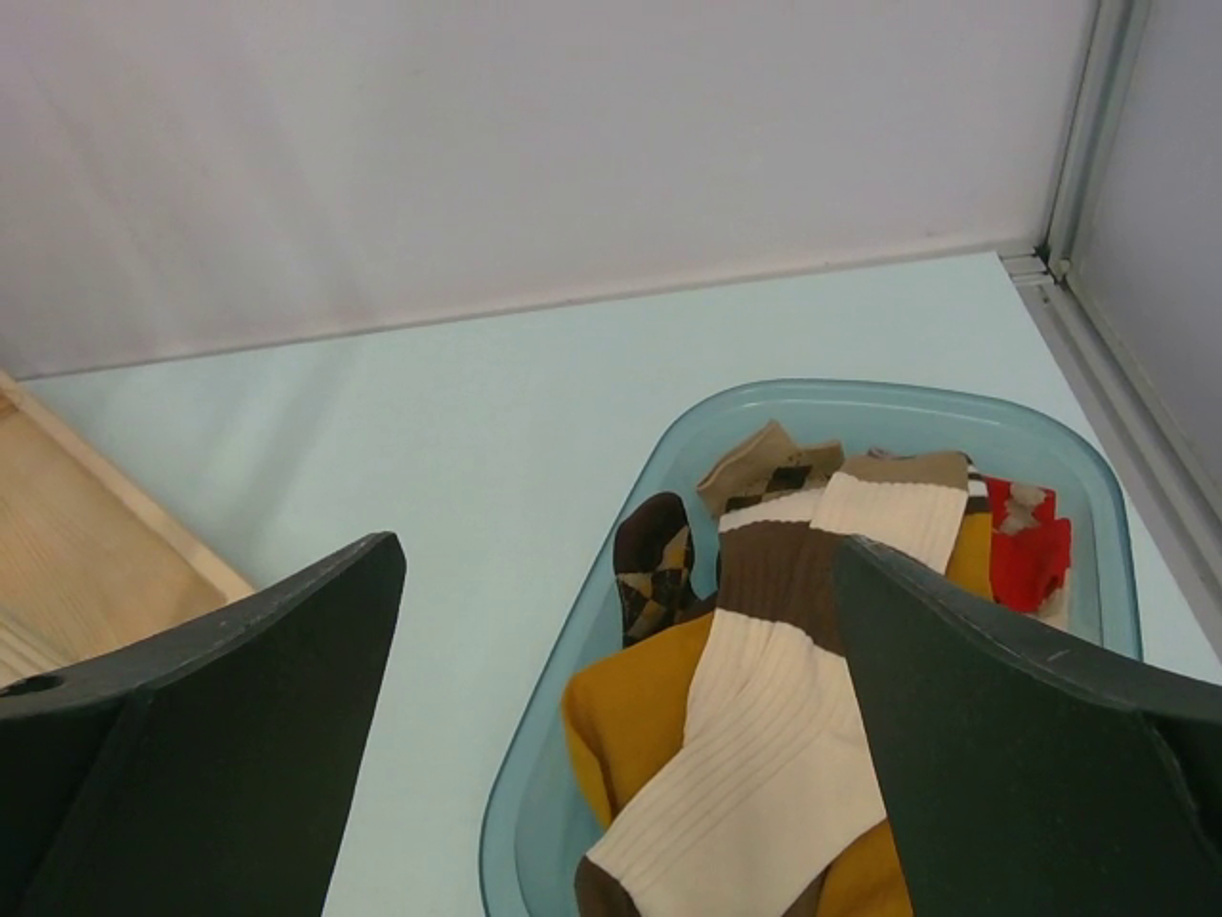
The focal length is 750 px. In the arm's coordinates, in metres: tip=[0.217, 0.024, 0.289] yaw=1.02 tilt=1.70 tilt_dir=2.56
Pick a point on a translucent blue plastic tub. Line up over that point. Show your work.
Translucent blue plastic tub: pixel (541, 826)
Where the gripper would land: (731, 895)
Gap right in the image ≈ -0.081 m
Gap up in the image ≈ 0.035 m
Image right, in the arm's axes = (cos(yaw), sin(yaw)) = (cos(1.02), sin(1.02)) = (0.523, 0.852)
Image up, in the arm's axes = (-sin(yaw), cos(yaw)) = (-0.852, 0.523)
Move = gap right · image right + gap up · image up = -0.081 · (0.523, 0.852) + 0.035 · (-0.852, 0.523) = (-0.072, -0.051) m
New position = tip + move = (0.217, 0.024) + (-0.072, -0.051) = (0.145, -0.027) m
Length of the move = √((-0.072)² + (-0.051)²) = 0.088 m
Lined up before moving (within 0.02 m)? 0.088 ≥ 0.02, so no
